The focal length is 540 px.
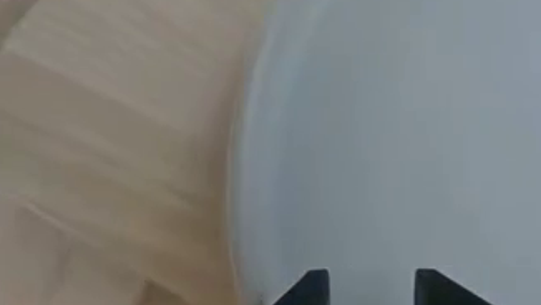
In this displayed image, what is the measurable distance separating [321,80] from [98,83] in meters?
0.056

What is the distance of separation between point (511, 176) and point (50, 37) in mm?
133

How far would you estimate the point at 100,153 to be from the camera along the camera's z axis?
5.43 inches

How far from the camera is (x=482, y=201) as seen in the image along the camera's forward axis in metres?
0.153

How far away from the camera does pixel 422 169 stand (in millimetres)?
148

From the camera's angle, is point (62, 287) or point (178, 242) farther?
point (62, 287)

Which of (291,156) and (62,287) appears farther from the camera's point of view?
(62,287)

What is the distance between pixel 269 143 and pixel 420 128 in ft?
0.145

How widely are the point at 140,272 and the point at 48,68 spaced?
0.179 feet

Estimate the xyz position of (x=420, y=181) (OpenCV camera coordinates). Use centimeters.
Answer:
(4.2, 0.8, 14.8)

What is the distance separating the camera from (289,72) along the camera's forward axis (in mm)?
139

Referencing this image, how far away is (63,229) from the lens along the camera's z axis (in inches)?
5.28

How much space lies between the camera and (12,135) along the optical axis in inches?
5.32

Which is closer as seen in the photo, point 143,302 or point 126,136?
point 126,136

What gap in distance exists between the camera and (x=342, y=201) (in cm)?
14.1

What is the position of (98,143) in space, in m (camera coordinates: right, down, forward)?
(-0.042, -0.002, 0.138)

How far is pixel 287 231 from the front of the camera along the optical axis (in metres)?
0.135

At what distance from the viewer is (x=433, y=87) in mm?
151

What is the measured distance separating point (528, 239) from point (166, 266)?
10.7 centimetres

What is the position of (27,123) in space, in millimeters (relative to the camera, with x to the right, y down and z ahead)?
(-58, -7, 136)

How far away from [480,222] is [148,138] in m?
0.096
